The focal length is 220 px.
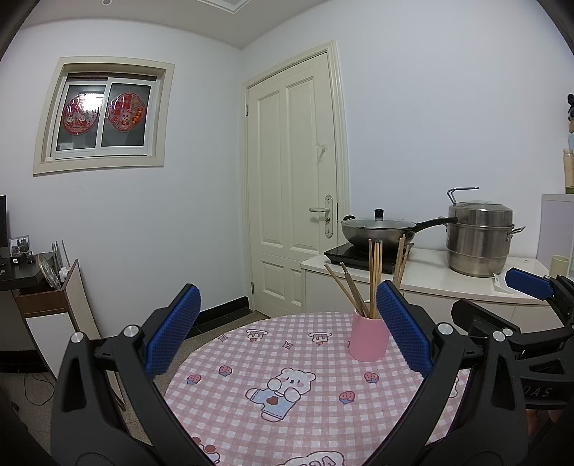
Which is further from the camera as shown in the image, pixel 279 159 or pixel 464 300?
pixel 279 159

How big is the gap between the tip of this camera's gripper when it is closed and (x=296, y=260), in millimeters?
1422

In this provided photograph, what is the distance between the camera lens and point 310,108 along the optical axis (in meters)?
1.312

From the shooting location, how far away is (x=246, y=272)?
1.925 metres

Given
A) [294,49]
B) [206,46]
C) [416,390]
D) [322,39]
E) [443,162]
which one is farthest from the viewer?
[206,46]

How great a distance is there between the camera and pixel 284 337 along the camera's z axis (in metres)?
0.474

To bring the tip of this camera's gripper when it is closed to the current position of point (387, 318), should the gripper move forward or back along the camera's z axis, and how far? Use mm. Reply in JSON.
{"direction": "back", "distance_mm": 35}

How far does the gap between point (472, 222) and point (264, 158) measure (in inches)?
56.63

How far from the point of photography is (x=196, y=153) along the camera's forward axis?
1546 millimetres

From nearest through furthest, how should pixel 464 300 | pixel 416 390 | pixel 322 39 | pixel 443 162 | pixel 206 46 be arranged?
pixel 464 300
pixel 416 390
pixel 443 162
pixel 322 39
pixel 206 46

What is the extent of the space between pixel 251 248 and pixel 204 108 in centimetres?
124.1

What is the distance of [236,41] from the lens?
1.586m

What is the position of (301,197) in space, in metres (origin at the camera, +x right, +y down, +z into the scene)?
(0.083, -0.155, 1.441)

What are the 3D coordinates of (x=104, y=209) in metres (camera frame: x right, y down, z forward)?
(-1.202, -0.075, 1.074)

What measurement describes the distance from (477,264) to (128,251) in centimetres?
183.4

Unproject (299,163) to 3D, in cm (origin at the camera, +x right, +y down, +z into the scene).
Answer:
(6.7, -37.5, 142.5)

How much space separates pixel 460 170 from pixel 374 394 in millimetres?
985

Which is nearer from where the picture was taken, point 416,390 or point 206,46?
point 416,390

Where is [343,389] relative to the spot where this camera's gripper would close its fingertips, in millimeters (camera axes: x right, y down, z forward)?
(94, 256, 164)

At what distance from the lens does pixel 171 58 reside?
1.248 metres

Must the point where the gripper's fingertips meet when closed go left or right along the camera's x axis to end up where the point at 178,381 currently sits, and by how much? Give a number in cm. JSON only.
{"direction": "left", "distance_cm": 20.4}

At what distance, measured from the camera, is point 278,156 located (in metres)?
1.547

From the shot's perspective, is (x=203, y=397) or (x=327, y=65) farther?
(x=327, y=65)

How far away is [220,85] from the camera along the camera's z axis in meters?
1.620

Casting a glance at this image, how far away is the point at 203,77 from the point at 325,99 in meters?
1.087

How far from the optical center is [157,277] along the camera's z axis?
136.8 cm

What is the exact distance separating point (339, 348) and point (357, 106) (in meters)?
1.180
